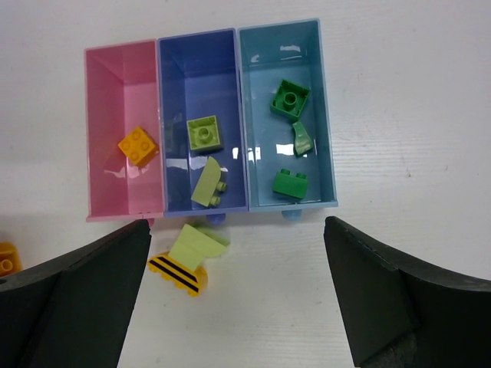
If the pink bin at (125, 192) were picked up and set down at the light blue bin at (285, 50), it would have traveled across the image to the right.
the way the yellow brick at (139, 147) has to move sideways to be horizontally centred in the shot: right.
Considering only the image's vertical axis, the way the pink bin at (125, 192) lies from the light blue bin at (285, 50) is down.
